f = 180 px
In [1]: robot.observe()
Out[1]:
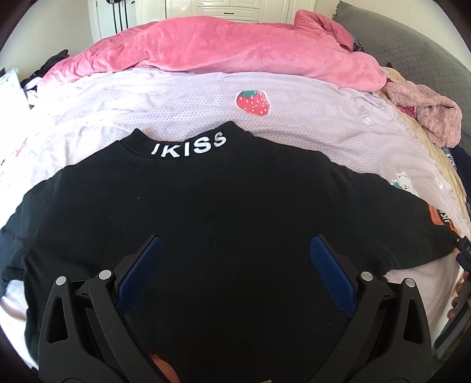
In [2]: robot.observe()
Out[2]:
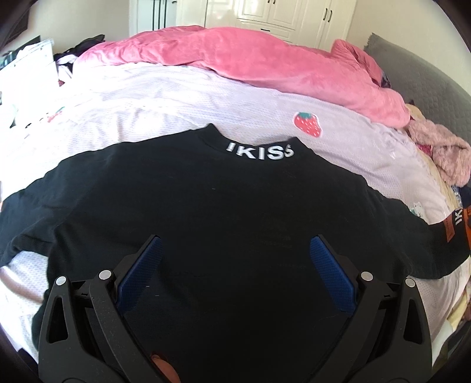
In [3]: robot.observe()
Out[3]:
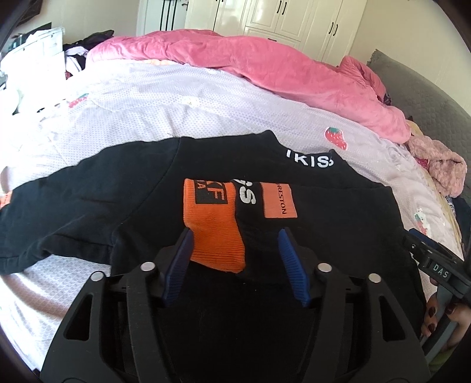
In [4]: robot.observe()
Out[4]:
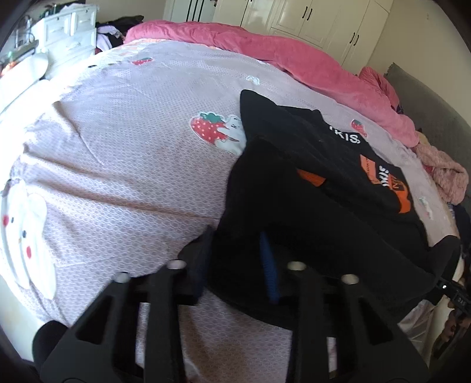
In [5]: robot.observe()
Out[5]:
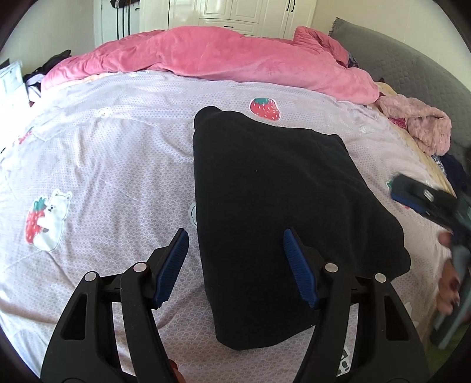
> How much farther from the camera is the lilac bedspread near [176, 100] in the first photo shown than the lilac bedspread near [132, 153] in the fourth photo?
0.124 metres
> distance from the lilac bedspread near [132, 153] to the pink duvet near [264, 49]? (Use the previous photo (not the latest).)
0.616 metres
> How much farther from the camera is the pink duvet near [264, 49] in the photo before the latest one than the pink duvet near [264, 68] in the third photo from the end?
0.084 metres
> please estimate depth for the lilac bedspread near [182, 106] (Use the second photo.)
0.295 metres
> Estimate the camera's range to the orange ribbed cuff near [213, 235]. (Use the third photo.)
0.147 metres
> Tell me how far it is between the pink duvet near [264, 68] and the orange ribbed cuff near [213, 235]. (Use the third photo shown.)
0.476 metres
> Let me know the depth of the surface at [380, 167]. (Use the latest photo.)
0.280 metres
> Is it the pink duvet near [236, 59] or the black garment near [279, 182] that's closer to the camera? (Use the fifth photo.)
The black garment
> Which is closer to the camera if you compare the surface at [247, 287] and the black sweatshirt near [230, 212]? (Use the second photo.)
The surface at [247, 287]
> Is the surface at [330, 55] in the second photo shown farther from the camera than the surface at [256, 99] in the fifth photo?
Yes
